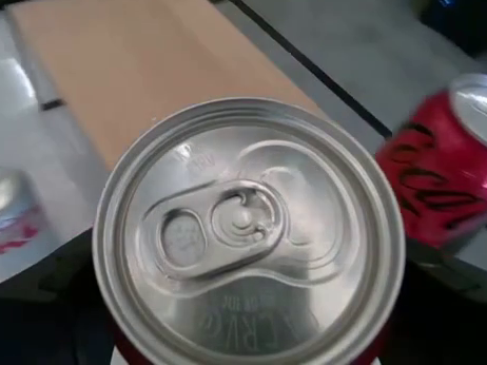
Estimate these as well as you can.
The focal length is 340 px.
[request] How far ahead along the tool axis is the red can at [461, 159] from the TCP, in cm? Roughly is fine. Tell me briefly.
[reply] Close to 5 centimetres.
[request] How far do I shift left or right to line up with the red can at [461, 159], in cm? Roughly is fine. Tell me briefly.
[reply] 11 centimetres right, more or less.
